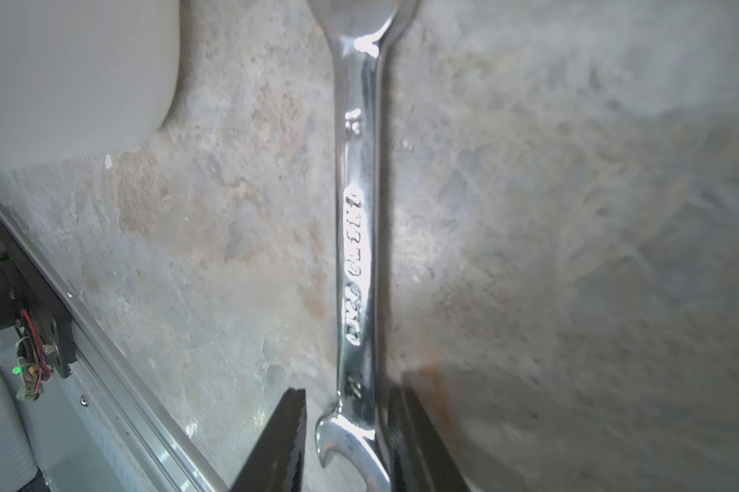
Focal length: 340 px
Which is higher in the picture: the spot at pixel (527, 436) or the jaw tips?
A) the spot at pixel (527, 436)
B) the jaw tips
B
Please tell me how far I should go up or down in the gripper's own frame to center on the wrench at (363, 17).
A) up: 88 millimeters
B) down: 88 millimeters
A
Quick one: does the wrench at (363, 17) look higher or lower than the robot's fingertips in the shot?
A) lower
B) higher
B
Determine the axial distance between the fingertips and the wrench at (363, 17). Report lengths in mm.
19 millimeters.
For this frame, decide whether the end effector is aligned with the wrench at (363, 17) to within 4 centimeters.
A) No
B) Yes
A
